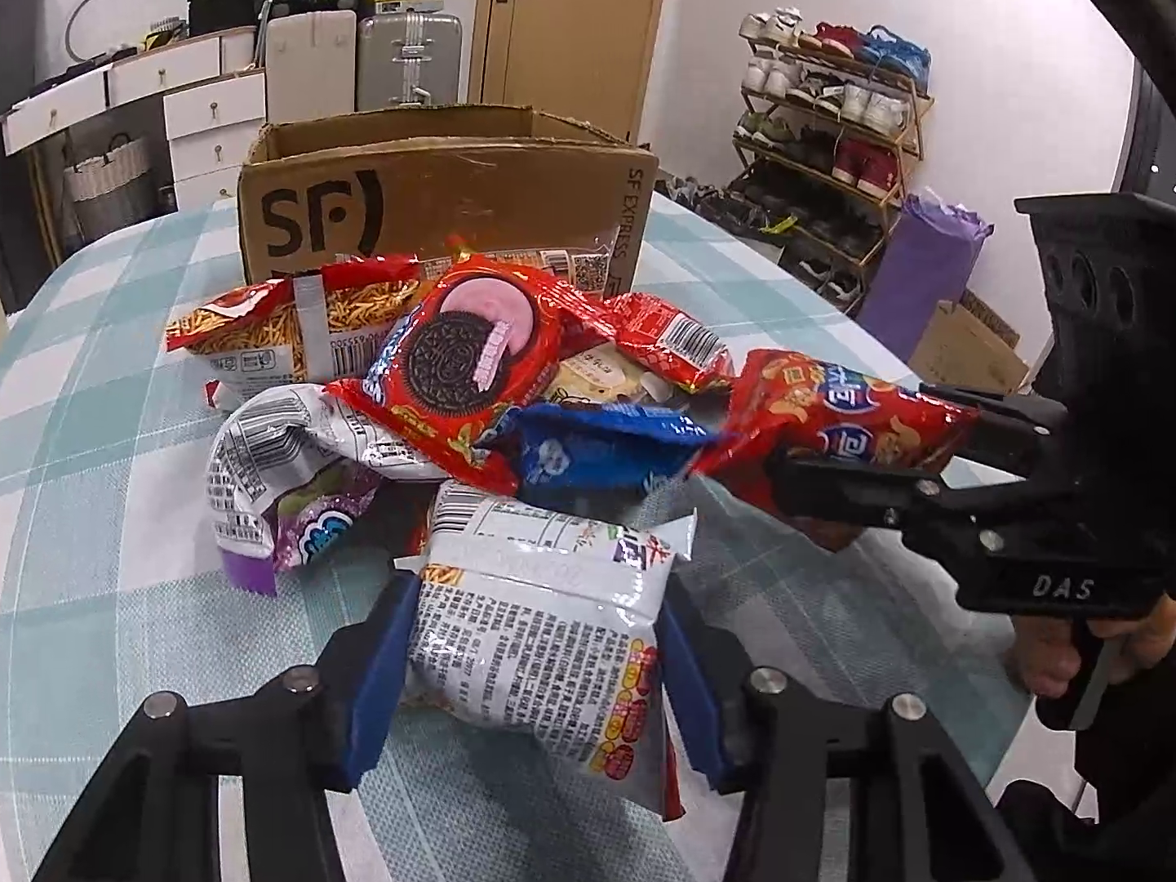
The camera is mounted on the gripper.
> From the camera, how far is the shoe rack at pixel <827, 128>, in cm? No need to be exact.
124 centimeters
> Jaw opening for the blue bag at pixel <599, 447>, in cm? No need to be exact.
3 centimeters
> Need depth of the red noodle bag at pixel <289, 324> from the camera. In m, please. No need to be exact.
0.14 meters
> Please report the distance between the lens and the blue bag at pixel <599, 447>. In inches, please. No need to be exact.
6 inches
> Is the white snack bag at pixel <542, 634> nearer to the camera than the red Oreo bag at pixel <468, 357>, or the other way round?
the white snack bag
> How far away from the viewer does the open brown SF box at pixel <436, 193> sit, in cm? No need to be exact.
19 centimeters
